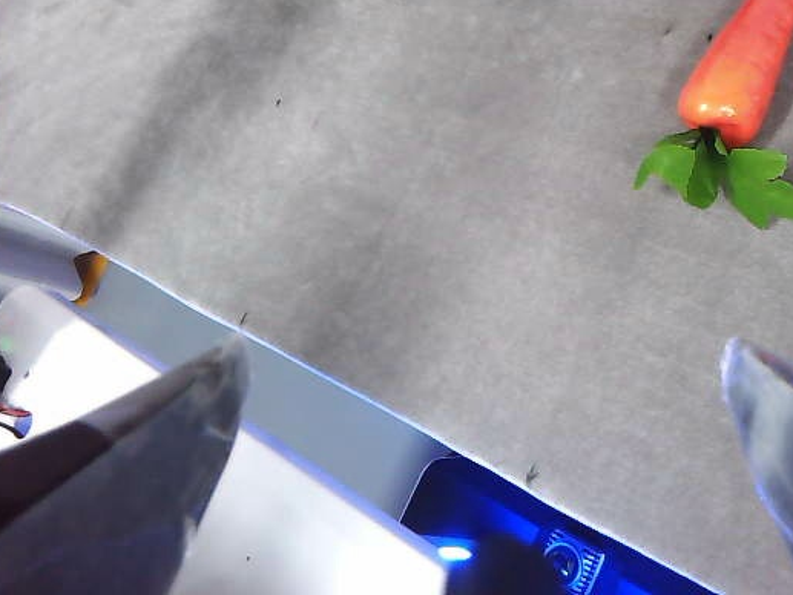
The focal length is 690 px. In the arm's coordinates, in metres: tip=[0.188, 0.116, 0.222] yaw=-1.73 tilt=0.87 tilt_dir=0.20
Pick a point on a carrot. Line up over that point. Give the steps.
Carrot: at (756, 29)
Where the gripper would land: (667, 467)
Error right in the picture ≈ 0.067 m
Error up in the picture ≈ 0.195 m
Picture right, in the arm's axes = (cos(yaw), sin(yaw)) = (cos(-1.73), sin(-1.73)) = (-0.159, -0.987)
Picture up, in the arm's axes = (-sin(yaw), cos(yaw)) = (0.987, -0.159)
Move = error right · picture right + error up · picture up = 0.067 · (-0.159, -0.987) + 0.195 · (0.987, -0.159) = (0.182, -0.097) m
Target = tip + move = (0.188, 0.116) + (0.182, -0.097) = (0.370, 0.019) m
Length of the move = √(0.182² + (-0.097)²) = 0.206 m
Lined up before the move (within 0.02 m)? 0.206 ≥ 0.02, so no
